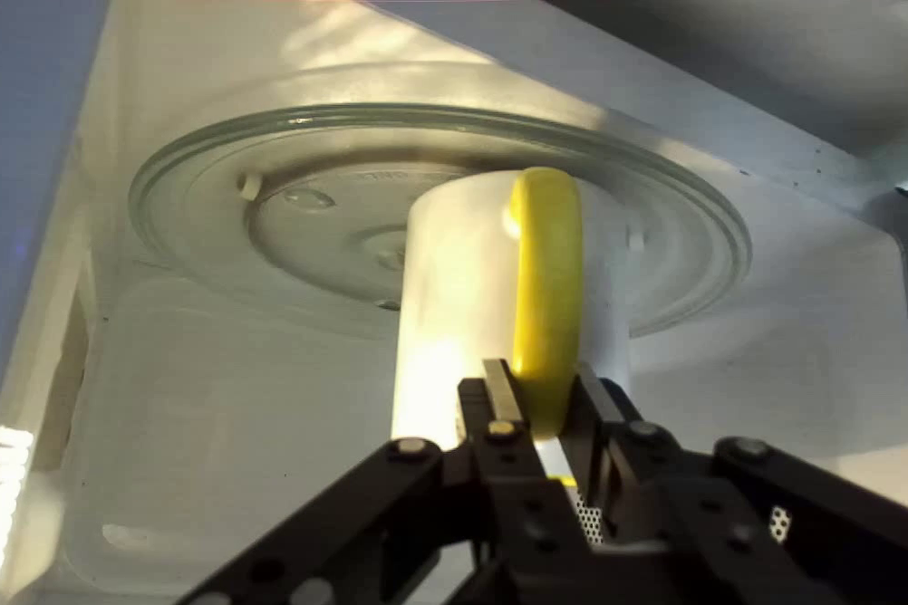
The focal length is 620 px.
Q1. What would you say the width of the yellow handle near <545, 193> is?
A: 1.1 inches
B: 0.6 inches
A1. B

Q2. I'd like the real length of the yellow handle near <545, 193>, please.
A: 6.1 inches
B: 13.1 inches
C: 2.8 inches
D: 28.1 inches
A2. C

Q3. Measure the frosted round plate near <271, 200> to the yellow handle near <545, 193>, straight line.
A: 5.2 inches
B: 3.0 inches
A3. A

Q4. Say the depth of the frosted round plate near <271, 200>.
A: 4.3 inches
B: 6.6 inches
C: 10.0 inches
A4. C

